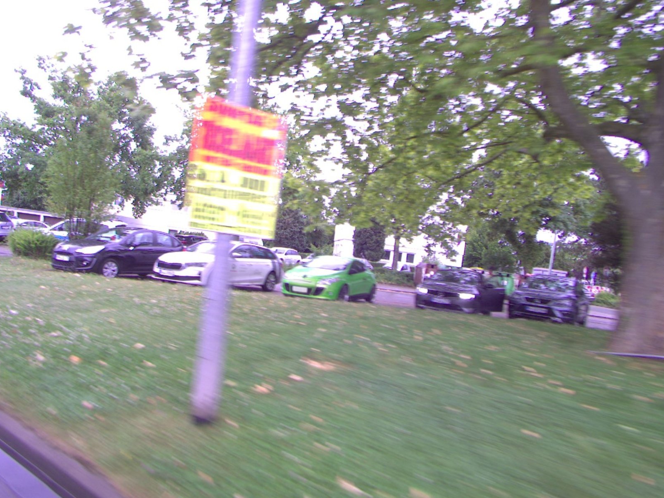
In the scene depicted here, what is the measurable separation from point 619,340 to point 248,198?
6.04 m

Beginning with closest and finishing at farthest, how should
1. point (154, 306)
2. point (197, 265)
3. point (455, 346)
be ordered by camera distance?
1. point (455, 346)
2. point (154, 306)
3. point (197, 265)

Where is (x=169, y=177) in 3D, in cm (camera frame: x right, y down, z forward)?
(-940, -397, 2355)

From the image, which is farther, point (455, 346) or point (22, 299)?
point (22, 299)

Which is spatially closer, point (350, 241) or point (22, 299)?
point (22, 299)

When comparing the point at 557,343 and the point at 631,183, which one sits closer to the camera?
the point at 631,183

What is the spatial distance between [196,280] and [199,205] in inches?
322

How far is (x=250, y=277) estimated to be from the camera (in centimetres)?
1222

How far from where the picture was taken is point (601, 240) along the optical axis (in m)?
13.2

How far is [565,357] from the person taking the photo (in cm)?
545

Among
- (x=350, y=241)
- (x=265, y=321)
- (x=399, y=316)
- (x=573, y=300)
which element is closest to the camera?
(x=265, y=321)

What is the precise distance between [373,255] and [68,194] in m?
32.9

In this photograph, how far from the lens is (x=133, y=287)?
27.7ft

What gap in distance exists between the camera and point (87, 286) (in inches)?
306

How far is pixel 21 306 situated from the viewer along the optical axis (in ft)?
18.4

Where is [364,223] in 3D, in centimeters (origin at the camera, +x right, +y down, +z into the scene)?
(94, -70, 1188)

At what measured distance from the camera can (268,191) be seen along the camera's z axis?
9.56ft

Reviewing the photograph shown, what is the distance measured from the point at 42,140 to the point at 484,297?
25352 mm

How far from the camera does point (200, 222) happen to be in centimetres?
276

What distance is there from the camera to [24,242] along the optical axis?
12.7 m

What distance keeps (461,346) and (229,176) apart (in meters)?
3.77

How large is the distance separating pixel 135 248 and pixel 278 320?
7499 millimetres

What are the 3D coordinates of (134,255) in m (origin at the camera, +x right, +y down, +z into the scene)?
(-5.63, 0.18, 11.57)
